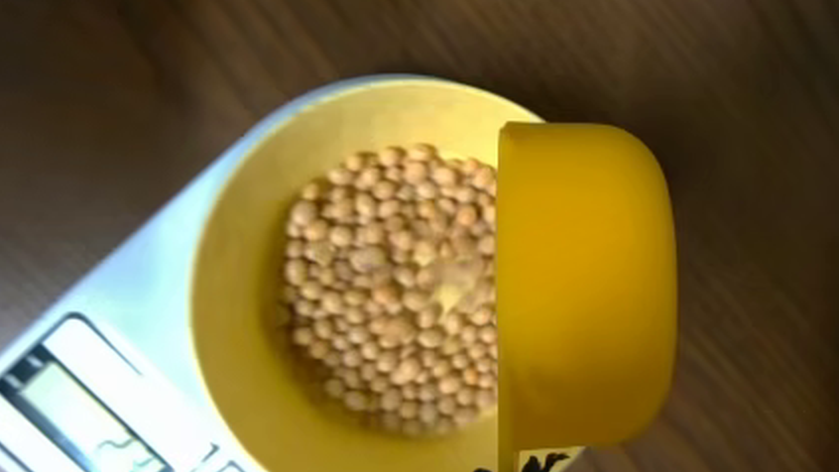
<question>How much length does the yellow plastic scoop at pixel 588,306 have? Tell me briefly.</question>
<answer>That's around 0.054 metres.</answer>
